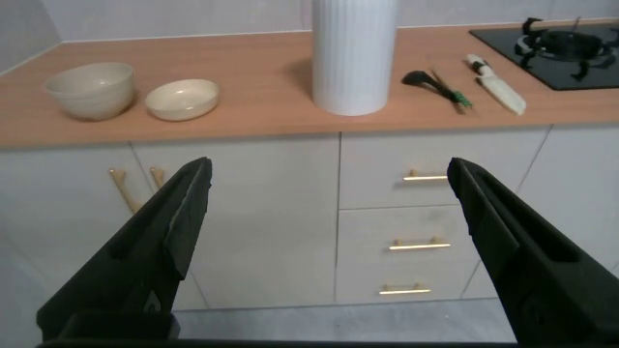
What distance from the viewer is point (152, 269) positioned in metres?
0.08

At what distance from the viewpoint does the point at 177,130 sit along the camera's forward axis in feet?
1.77

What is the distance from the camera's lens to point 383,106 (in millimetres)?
578

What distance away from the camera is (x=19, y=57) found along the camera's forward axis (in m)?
0.84

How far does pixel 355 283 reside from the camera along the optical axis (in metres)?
0.90

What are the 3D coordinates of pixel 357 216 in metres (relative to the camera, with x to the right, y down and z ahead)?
(0.109, 0.094, 0.717)

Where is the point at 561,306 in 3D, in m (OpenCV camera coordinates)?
(0.056, 0.029, 0.071)

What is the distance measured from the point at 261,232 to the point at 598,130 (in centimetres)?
70.5

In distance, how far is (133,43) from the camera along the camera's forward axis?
3.159 feet

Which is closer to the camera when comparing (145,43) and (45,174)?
(45,174)

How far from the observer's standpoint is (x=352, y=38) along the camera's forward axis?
0.48m

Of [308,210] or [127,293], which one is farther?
[308,210]

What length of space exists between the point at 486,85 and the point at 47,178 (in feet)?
2.91

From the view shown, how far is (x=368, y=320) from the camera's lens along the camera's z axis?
1024mm

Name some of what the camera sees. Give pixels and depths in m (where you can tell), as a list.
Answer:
- white knife (495, 83): 0.635 m
- shallow beige dish (182, 98): 0.629 m
- black ladle (426, 82): 0.639 m
- gas hob (551, 44): 0.773 m
- beige bowl (90, 89)
- white ribbed utensil holder (353, 55): 0.494 m

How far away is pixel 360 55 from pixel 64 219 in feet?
2.34

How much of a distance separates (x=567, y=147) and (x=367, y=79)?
1.437 feet

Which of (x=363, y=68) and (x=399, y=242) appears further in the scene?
(x=399, y=242)
